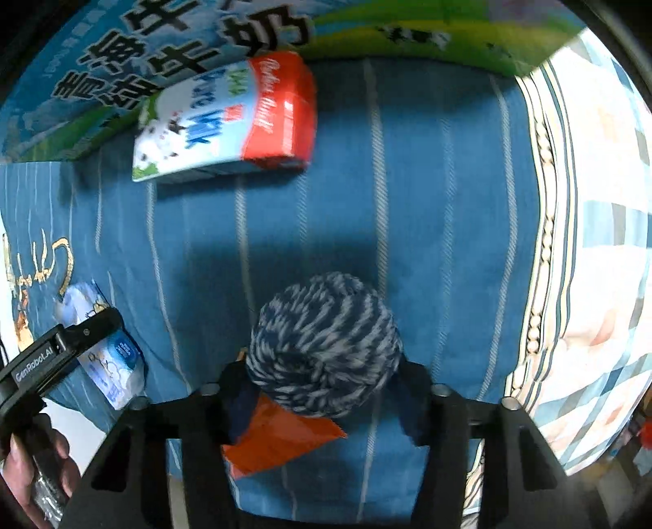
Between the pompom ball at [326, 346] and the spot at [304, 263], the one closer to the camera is the pompom ball at [326, 346].
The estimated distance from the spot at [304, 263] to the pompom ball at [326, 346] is 62 millimetres.
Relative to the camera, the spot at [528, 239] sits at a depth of 111 millimetres.
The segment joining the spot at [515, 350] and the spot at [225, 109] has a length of 211 millimetres.
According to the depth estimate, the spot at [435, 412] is 69 millimetres from the camera.
